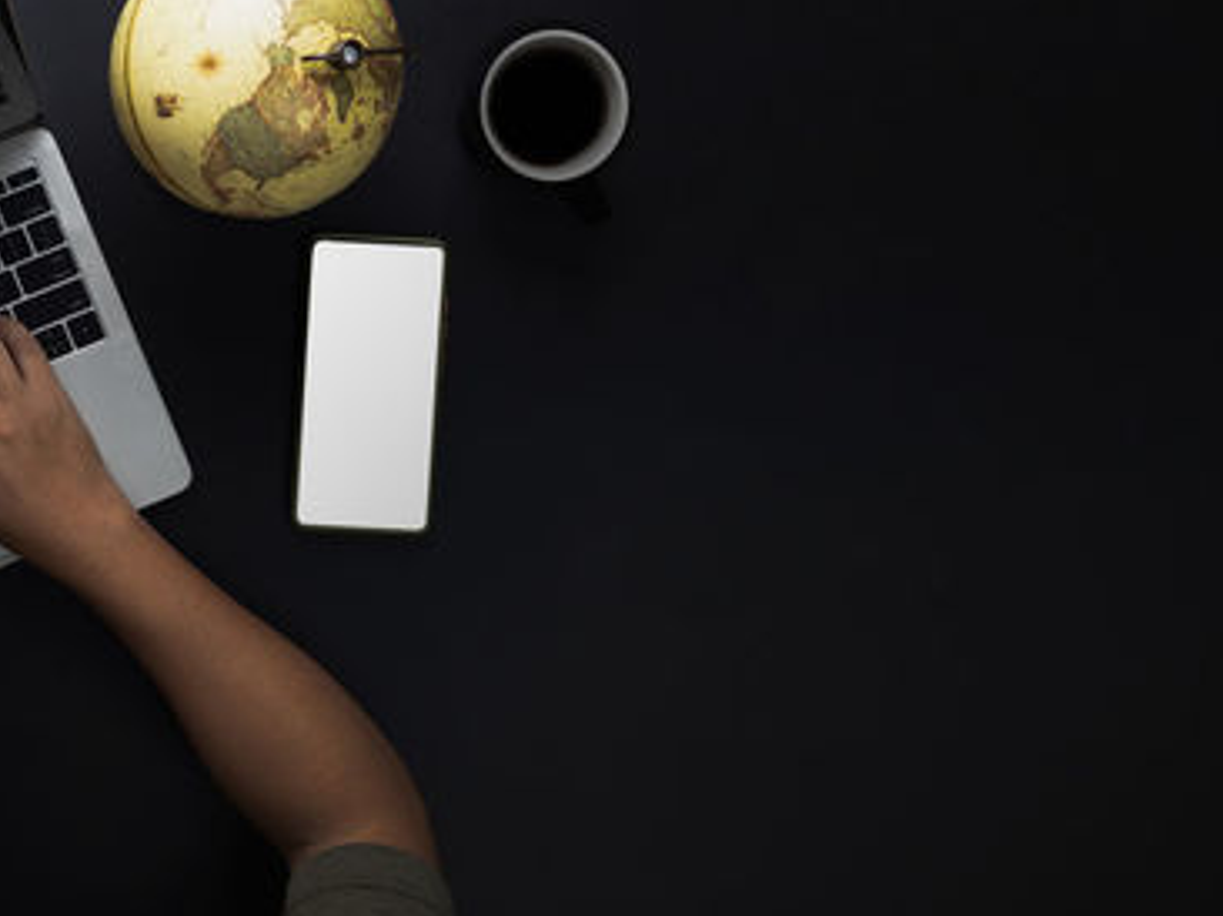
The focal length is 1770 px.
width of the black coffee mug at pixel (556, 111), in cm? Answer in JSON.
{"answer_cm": 8.0}
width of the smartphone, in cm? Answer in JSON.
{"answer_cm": 7.0}
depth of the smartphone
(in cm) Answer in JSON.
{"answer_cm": 95.1}
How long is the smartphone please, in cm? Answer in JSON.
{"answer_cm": 15.4}
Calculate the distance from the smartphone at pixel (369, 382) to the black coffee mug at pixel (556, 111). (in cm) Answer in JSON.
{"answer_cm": 17.4}
